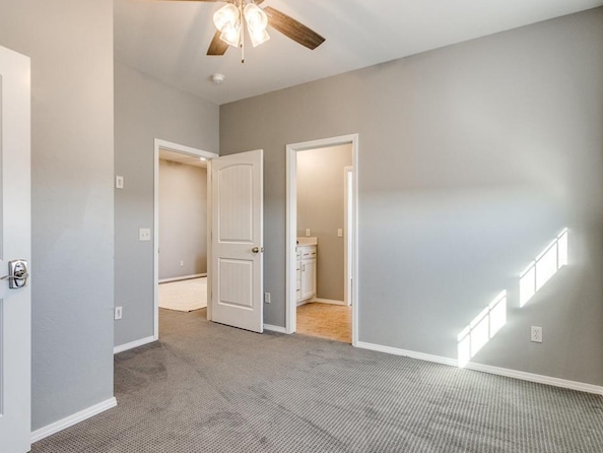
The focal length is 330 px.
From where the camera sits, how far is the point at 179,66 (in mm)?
3189

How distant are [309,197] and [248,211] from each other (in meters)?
1.78

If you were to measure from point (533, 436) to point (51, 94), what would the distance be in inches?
130

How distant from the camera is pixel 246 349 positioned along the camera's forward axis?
3.12 m

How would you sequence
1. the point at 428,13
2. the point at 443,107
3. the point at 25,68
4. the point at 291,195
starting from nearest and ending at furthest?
1. the point at 25,68
2. the point at 428,13
3. the point at 443,107
4. the point at 291,195

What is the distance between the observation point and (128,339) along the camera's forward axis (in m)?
3.20

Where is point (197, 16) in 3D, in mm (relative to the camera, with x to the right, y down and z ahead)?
(-759, -1531, 2439)

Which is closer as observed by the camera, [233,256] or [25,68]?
[25,68]

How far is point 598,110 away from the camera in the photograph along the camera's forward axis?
7.56 feet

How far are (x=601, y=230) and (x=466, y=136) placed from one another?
45.2 inches

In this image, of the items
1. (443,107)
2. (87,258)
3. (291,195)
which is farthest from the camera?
(291,195)

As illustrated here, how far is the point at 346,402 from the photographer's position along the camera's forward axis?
7.16 feet

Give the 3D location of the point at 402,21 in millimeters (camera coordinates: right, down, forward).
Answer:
(760, -1535, 2491)

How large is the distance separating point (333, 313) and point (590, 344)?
2.74m

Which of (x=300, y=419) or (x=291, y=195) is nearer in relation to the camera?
(x=300, y=419)

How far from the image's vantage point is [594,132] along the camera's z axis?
2315 mm

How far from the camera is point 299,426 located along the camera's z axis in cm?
192

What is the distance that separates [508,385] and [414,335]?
760mm

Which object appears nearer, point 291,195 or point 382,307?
point 382,307

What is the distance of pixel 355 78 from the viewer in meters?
3.25

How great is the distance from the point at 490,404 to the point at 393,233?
4.86 feet

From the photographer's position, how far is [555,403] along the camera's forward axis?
2150 mm

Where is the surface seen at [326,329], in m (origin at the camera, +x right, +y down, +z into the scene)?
(0.29, 1.18, 3.79)
